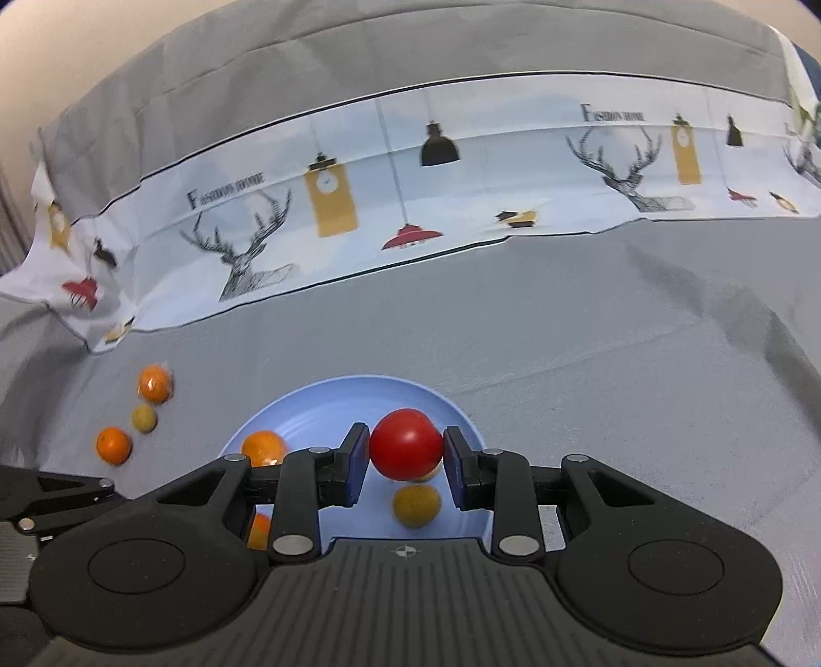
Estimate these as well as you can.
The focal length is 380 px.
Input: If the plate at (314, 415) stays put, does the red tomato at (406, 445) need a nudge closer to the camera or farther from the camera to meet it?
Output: farther
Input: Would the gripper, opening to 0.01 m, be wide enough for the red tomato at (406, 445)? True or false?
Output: False
